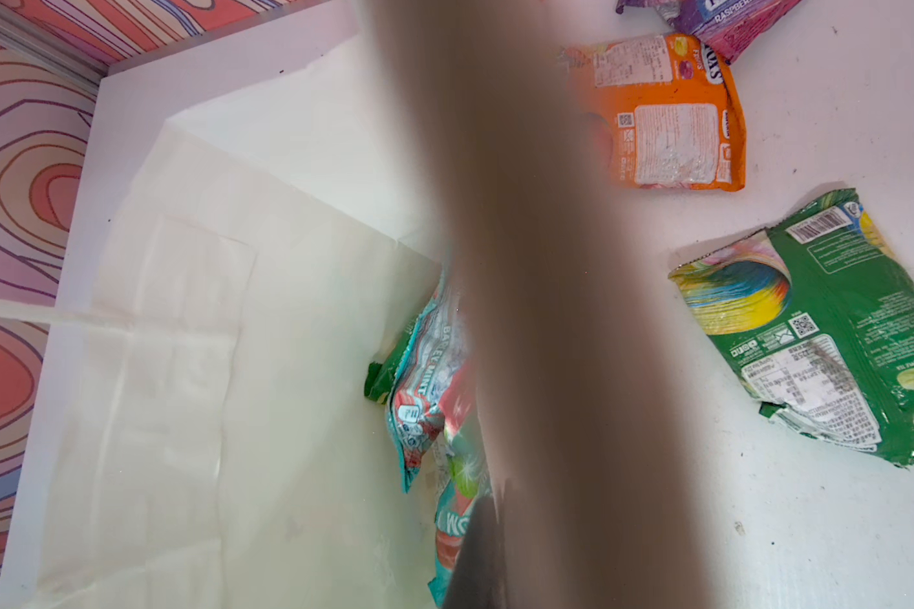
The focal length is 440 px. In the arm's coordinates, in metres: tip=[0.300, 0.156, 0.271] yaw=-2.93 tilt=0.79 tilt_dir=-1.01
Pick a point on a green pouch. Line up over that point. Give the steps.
Green pouch: pixel (834, 342)
Where the gripper would land: (603, 429)
Gap right in the image ≈ 0.145 m
Gap up in the image ≈ 0.052 m
Image right, in the arm's axes = (cos(yaw), sin(yaw)) = (cos(-2.93), sin(-2.93)) = (-0.978, -0.210)
Image up, in the arm's axes = (-sin(yaw), cos(yaw)) = (0.210, -0.978)
Move = gap right * image right + gap up * image up = 0.145 * (-0.978, -0.210) + 0.052 * (0.210, -0.978) = (-0.131, -0.081) m
New position = tip + move = (0.300, 0.156) + (-0.131, -0.081) = (0.169, 0.075) m
Length of the move = sqrt((-0.131)^2 + (-0.081)^2) = 0.154 m
Already lined up (within 0.02 m)? 0.154 >= 0.02, so no
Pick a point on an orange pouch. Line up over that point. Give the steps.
Orange pouch: pixel (653, 88)
Where the gripper would land: (603, 429)
Gap right in the image ≈ 0.059 m
Gap up in the image ≈ 0.239 m
Image right, in the arm's axes = (cos(yaw), sin(yaw)) = (cos(-2.93), sin(-2.93)) = (-0.978, -0.210)
Image up, in the arm's axes = (-sin(yaw), cos(yaw)) = (0.210, -0.978)
Move = gap right * image right + gap up * image up = 0.059 * (-0.978, -0.210) + 0.239 * (0.210, -0.978) = (-0.008, -0.246) m
New position = tip + move = (0.300, 0.156) + (-0.008, -0.246) = (0.292, -0.090) m
Length of the move = sqrt((-0.008)^2 + (-0.246)^2) = 0.246 m
Already lined up (within 0.02 m)? 0.246 >= 0.02, so no
